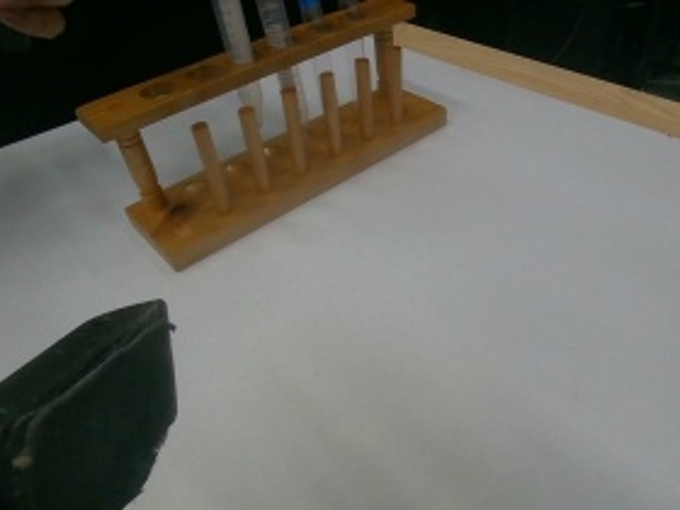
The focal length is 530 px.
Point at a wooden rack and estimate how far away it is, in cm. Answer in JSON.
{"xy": [193, 214], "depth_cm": 33.4}
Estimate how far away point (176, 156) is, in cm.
41.5
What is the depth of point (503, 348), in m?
0.26
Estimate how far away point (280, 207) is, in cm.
34.7
